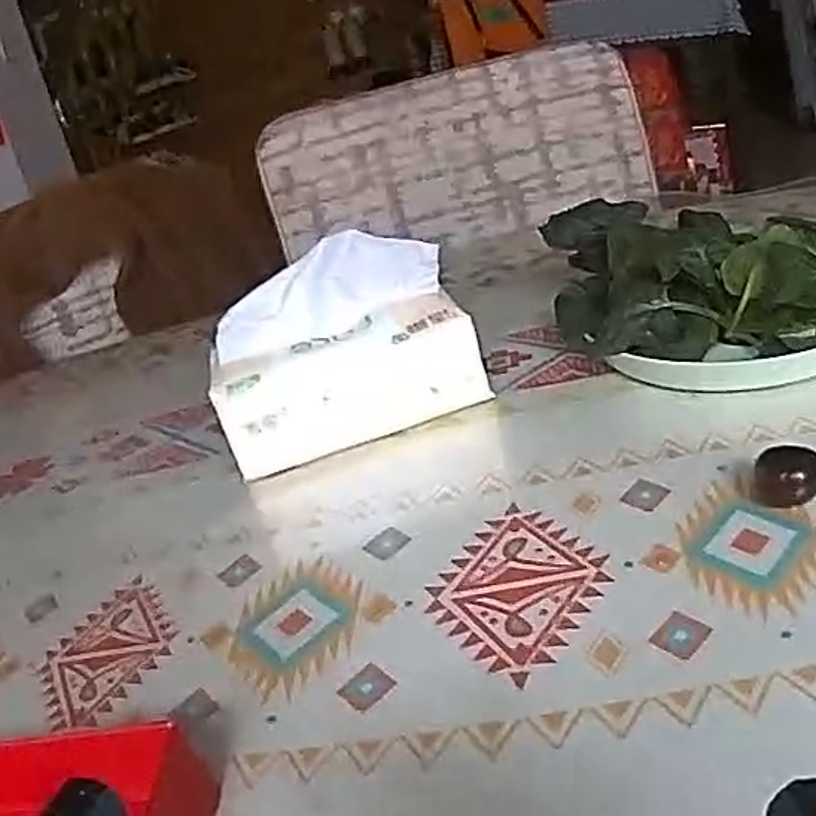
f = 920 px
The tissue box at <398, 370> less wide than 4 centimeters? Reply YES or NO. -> NO
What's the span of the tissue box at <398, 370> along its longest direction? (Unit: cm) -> 13.6 centimeters
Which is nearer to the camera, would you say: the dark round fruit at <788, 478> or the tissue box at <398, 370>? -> The dark round fruit
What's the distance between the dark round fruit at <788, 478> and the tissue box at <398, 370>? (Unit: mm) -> 209 millimeters
